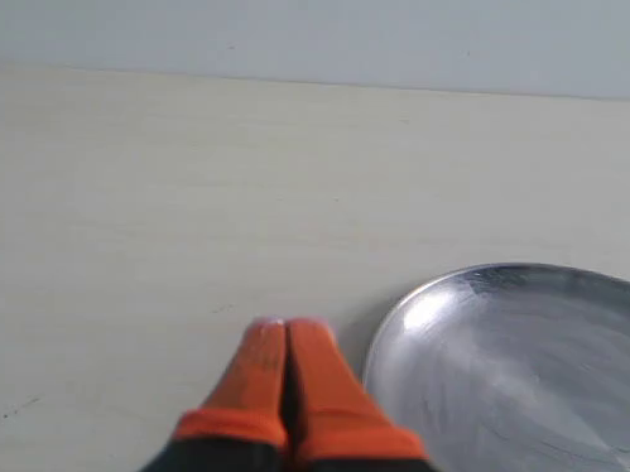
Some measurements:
What's the distance to the point at [434, 125] from the camera position?
612 millimetres
Is distance camera to the point at [95, 388] smaller than 200 millimetres? Reply YES or NO.
NO
Distance from the point at [434, 125] to the point at [577, 109]?
175 millimetres
In this photo, does the point at [511, 322] lie less than 230 millimetres from the point the shot was taken from? Reply YES or NO.
NO
The point at [577, 109] is further than the point at [386, 354] by how much?
317 millimetres
Tell me the distance from the camera to the point at [437, 33].
644 millimetres
What's the depth of the point at [412, 335] in this frame?
373 millimetres
